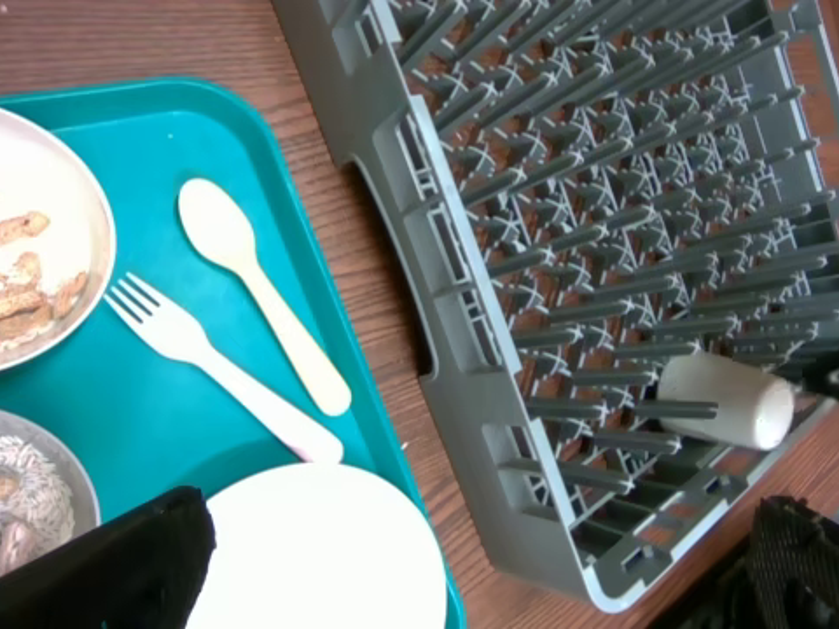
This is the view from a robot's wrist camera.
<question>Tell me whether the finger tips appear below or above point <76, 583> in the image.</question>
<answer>Above</answer>
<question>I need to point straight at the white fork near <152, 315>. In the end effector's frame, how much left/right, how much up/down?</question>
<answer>Left: 17.8 cm / down: 6.2 cm</answer>
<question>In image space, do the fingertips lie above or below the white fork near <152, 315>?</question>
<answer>Below</answer>
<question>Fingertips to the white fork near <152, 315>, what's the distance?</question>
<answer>Around 27.7 cm</answer>
